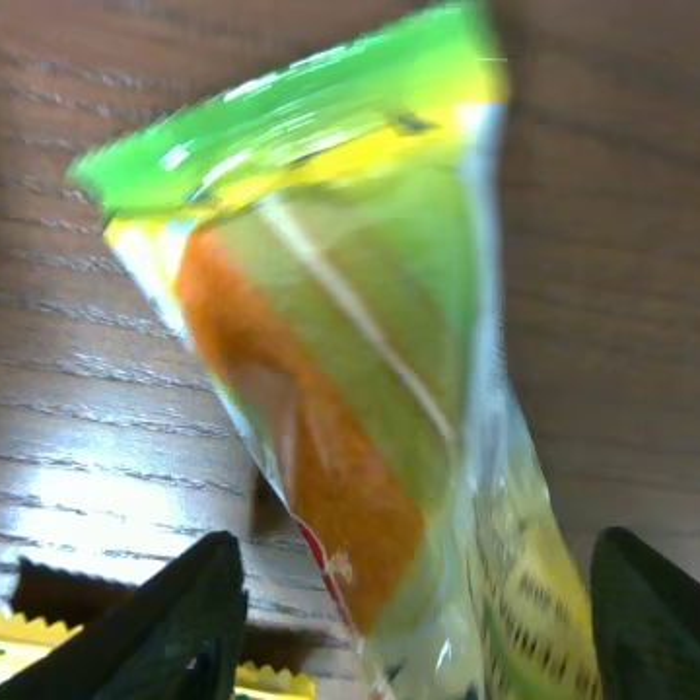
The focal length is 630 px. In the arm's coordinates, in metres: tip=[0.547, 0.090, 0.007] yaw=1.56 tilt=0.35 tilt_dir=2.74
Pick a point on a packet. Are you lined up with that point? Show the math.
Packet: at (300, 201)
Where the gripper would land: (407, 578)
Error right in the picture ~ -0.016 m
Error up in the picture ~ 0.055 m
Picture right, in the arm's axes = (cos(yaw), sin(yaw)) = (cos(1.56), sin(1.56)) = (0.011, 1.000)
Picture up, in the arm's axes = (-sin(yaw), cos(yaw)) = (-1.000, 0.011)
Move = error right * picture right + error up * picture up = -0.016 * (0.011, 1.000) + 0.055 * (-1.000, 0.011) = (-0.055, -0.015) m
Target = tip + move = (0.547, 0.090) + (-0.055, -0.015) = (0.492, 0.075) m
Length of the move = sqrt((-0.055)**2 + (-0.015)**2) = 0.057 m
Lined up (within 0.02 m)? 0.057 >= 0.02, so no
